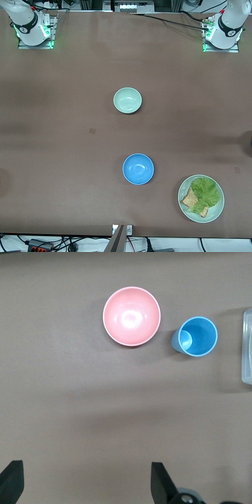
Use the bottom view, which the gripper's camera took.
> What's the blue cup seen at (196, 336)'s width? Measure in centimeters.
8.8 centimeters
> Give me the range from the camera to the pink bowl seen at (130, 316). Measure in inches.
21.6 inches
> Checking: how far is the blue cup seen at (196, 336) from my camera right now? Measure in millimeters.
533 millimeters
